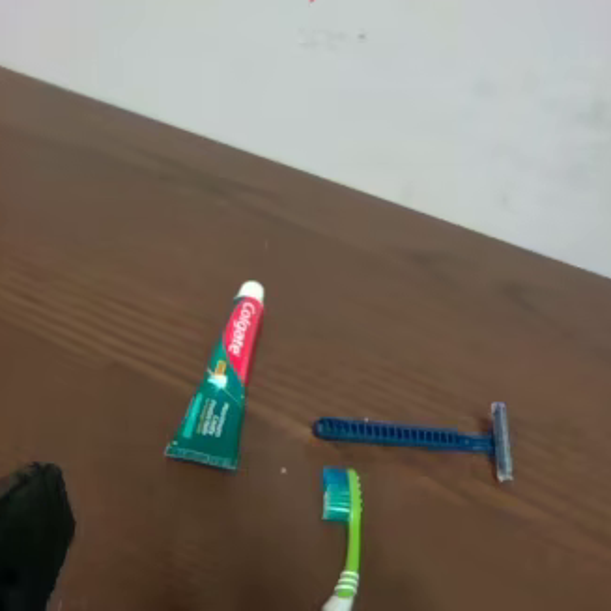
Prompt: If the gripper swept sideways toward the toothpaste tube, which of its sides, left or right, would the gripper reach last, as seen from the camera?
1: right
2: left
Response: 2

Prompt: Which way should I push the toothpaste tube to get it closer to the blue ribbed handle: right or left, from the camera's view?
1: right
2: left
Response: 1

